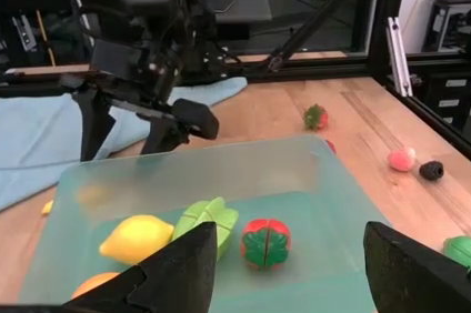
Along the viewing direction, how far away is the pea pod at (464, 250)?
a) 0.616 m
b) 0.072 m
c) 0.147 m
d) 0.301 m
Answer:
d) 0.301 m
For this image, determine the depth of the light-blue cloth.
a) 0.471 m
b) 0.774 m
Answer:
a) 0.471 m
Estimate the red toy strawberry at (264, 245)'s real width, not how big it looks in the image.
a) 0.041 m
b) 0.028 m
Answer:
a) 0.041 m
